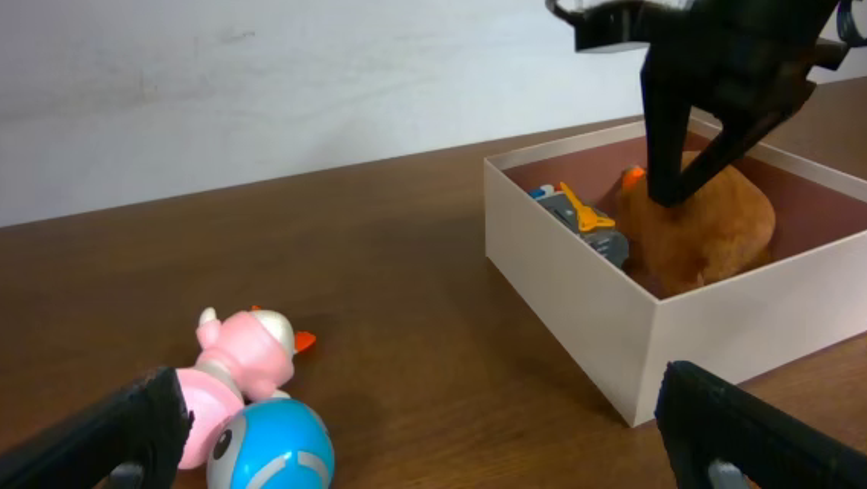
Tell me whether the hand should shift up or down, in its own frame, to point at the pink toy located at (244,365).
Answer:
down
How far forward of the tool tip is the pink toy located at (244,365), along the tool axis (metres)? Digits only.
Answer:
0.16
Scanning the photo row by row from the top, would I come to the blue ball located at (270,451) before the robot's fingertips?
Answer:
no
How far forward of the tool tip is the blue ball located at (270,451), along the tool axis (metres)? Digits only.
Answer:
0.08
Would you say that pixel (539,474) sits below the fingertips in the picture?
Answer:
yes
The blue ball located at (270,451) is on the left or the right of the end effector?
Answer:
left
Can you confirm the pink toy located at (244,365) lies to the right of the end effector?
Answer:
no
